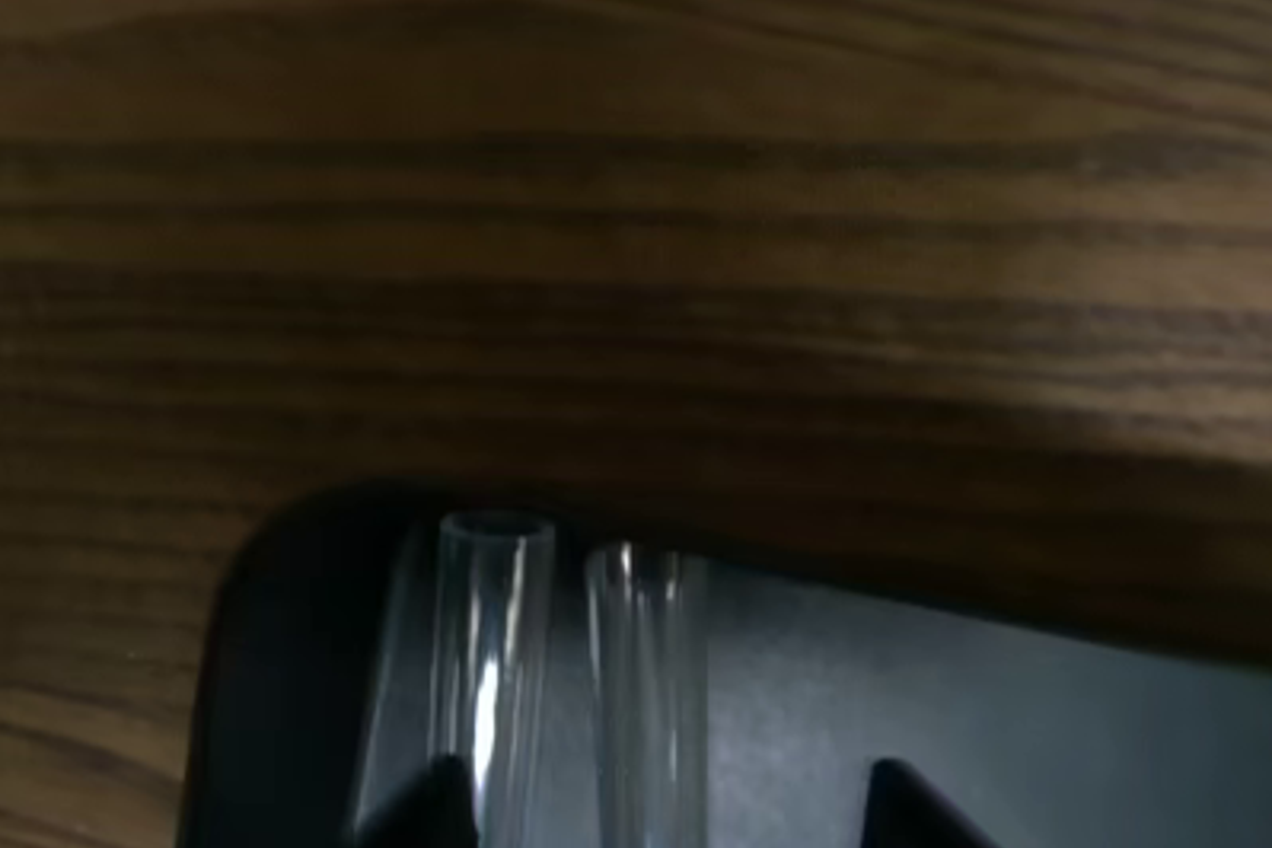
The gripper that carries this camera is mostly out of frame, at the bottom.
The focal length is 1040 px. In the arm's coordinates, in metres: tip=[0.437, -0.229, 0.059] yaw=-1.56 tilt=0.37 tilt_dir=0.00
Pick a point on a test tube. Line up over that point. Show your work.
Test tube: at (642, 578)
Where the gripper would land: (669, 635)
Error right in the image ≈ -0.004 m
Error up in the image ≈ 0.008 m
Image right, in the arm's axes = (cos(yaw), sin(yaw)) = (cos(-1.56), sin(-1.56)) = (0.011, -1.000)
Image up, in the arm's axes = (-sin(yaw), cos(yaw)) = (1.000, 0.011)
Move = error right · image right + error up · image up = -0.004 · (0.011, -1.000) + 0.008 · (1.000, 0.011) = (0.008, 0.004) m
Target = tip + move = (0.437, -0.229) + (0.008, 0.004) = (0.445, -0.225) m
Length of the move = √(0.008² + 0.004²) = 0.009 m
Lined up to begin with (within 0.02 m)? 0.009 < 0.02, so yes
